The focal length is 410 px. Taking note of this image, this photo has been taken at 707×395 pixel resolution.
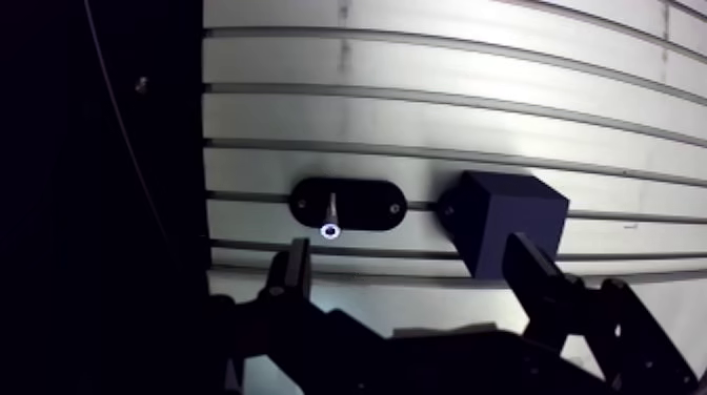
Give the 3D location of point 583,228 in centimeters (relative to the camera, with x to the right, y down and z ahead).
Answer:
(26.1, 2.9, 37.3)

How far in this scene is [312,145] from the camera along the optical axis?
35.6 cm

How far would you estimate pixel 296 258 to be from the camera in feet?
0.482

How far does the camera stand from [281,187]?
14.28 inches

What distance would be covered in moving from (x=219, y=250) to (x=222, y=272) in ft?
0.073

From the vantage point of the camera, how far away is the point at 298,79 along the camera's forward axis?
33.1 centimetres

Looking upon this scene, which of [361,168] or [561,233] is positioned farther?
[361,168]

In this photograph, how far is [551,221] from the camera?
296 mm

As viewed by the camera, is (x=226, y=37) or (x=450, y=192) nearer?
(x=226, y=37)

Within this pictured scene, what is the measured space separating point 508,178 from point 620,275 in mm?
225

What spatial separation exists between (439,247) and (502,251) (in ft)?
0.275

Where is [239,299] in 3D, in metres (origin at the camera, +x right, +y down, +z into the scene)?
(-0.098, 0.098, 0.387)

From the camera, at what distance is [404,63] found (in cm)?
32.5

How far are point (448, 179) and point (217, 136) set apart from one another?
0.212 m

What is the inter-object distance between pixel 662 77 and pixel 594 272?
0.772 feet

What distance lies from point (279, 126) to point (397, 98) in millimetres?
105

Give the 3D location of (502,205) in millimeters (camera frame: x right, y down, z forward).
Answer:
(126, 3, 292)

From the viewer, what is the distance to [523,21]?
308 millimetres

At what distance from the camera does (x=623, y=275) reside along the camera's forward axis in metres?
0.394

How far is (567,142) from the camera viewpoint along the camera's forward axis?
34.3 centimetres
